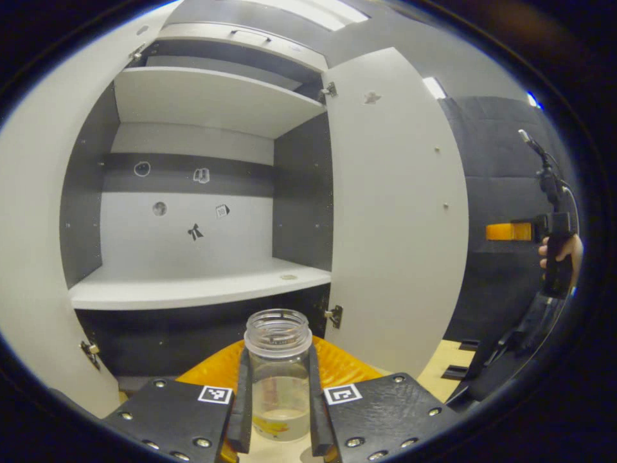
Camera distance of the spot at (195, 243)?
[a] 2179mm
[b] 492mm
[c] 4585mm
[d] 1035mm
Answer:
b
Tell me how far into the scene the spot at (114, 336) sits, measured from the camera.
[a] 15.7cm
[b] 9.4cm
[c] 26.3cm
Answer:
c
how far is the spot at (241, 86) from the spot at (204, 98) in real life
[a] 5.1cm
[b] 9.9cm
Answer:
b
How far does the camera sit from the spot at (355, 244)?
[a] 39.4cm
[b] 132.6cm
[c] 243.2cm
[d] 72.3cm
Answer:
a
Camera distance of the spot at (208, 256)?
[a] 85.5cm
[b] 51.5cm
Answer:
b
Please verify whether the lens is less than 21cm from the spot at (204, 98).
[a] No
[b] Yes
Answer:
a
